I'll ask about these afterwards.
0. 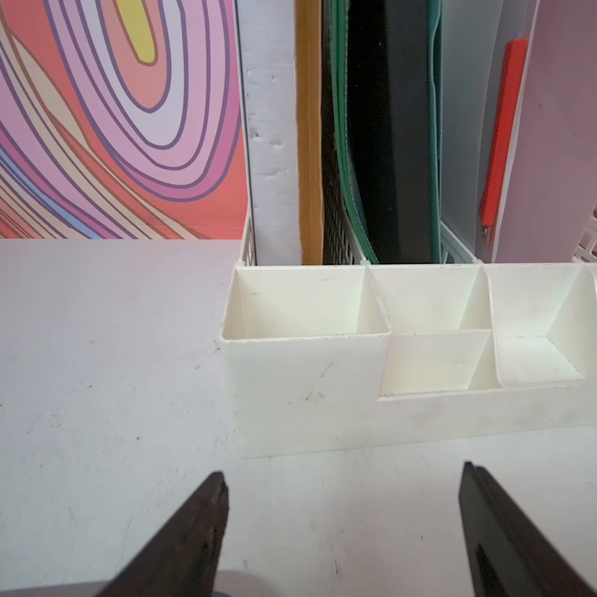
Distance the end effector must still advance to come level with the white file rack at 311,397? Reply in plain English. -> In the pointing direction, the distance still to close between the jaws and the white file rack at 311,397 is 83 mm.
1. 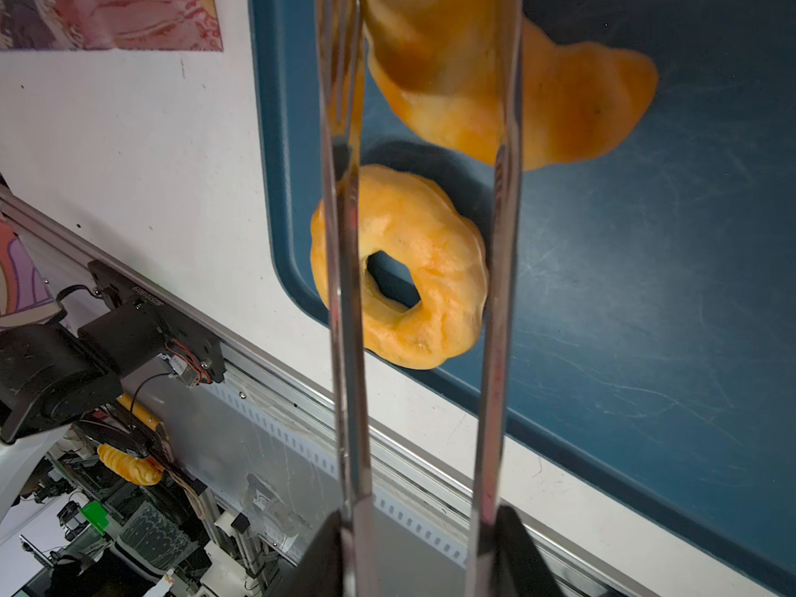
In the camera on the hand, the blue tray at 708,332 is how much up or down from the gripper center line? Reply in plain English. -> The vertical component of the blue tray at 708,332's offset from the gripper axis, in the wrist image, is 15 mm up.
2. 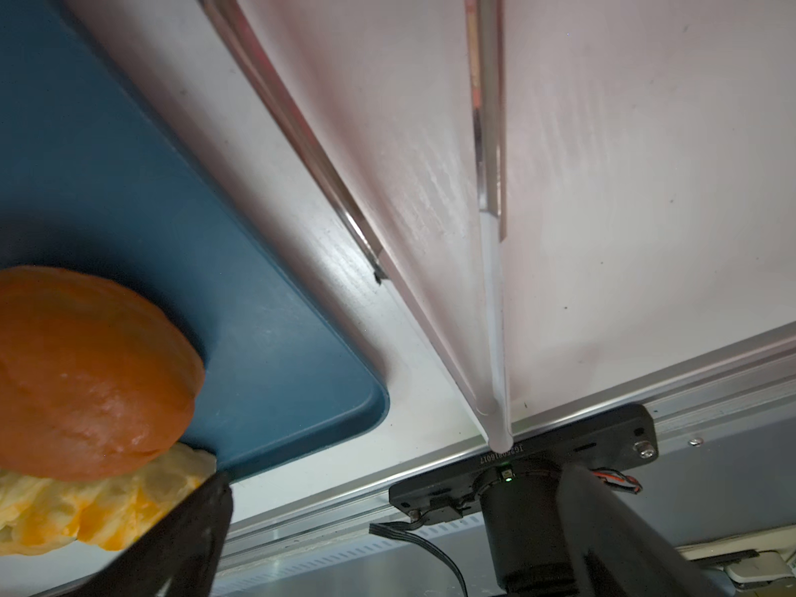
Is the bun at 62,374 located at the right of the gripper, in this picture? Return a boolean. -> false
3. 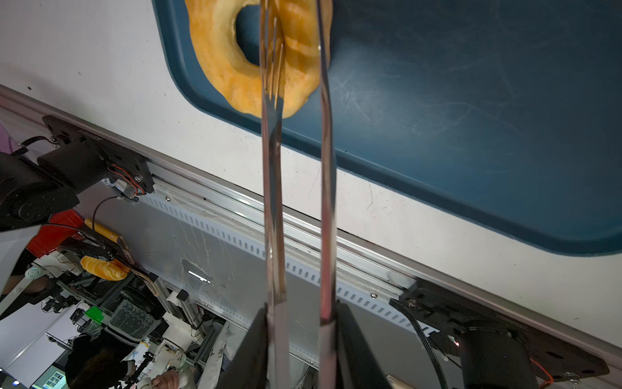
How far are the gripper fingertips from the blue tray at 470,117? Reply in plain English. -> The gap between the jaw tips and the blue tray at 470,117 is about 157 mm.
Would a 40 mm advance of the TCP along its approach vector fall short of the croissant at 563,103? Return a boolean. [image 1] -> true
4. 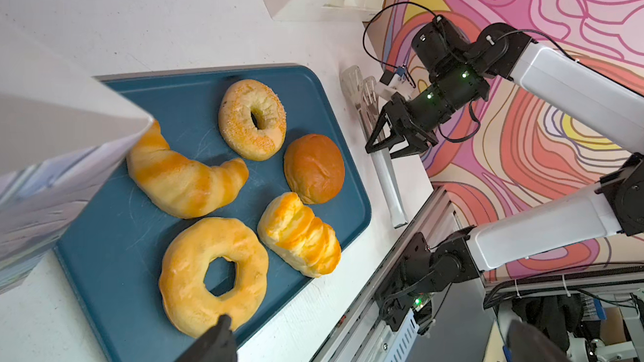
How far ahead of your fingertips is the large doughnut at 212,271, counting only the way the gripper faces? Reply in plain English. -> In the pointing direction, the distance still to close between the jaws and the large doughnut at 212,271 is 185 mm.
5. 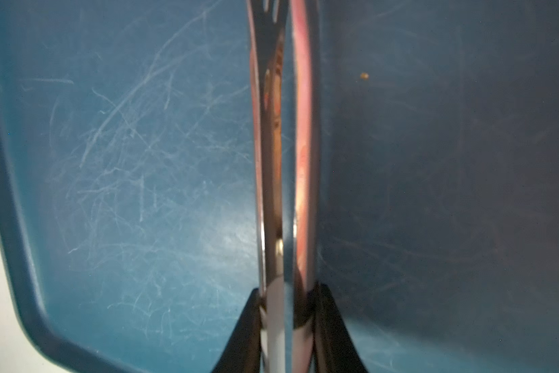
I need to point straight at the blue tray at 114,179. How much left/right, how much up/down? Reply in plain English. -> The sideways and vertical offset from the gripper's axis to the blue tray at 114,179 is 96 mm left and 28 mm up.
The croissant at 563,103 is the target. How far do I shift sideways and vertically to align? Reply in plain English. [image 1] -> The in-plane displacement between the gripper axis and the croissant at 563,103 amounts to 43 mm right and 92 mm up.
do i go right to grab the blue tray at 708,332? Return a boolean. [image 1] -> true
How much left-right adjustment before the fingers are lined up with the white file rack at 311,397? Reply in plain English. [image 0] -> The lateral offset of the white file rack at 311,397 from the gripper fingertips is 20 mm left.
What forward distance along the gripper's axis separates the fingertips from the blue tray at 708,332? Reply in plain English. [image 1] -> The remaining forward travel before the fingers are even with the blue tray at 708,332 is 74 mm.
